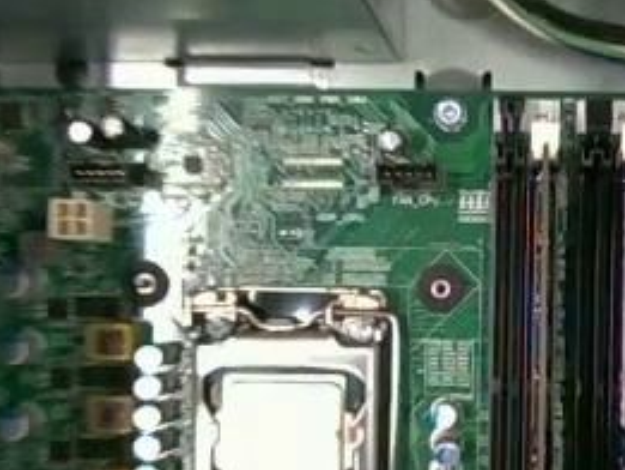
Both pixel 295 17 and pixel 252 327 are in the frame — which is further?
pixel 252 327

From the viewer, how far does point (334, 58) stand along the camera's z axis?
248 mm

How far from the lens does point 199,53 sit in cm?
25.7

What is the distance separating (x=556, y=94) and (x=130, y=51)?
0.11m

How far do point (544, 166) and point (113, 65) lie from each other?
117 mm

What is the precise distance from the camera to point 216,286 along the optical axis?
0.25m

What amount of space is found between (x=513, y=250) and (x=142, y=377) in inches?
3.88

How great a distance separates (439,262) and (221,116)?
0.218 feet

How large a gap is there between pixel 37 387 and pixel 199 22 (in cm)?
10.3

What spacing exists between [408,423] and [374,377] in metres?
0.01

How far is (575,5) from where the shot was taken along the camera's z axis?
0.793 ft

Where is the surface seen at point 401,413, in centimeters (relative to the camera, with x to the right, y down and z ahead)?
(2.2, 4.4, 23.5)

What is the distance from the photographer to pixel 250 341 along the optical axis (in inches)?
9.43

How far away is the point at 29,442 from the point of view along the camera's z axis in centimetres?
25.6

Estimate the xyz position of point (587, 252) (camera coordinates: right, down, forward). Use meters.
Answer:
(0.066, 0.004, 0.221)

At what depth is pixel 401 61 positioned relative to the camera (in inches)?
9.80

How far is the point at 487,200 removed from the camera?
234 mm

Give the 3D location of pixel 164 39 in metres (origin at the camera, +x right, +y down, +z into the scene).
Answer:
(-0.034, -0.047, 0.241)

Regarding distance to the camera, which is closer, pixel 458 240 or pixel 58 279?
pixel 458 240

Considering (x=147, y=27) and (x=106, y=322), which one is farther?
(x=106, y=322)

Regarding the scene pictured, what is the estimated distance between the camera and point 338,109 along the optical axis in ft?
0.80
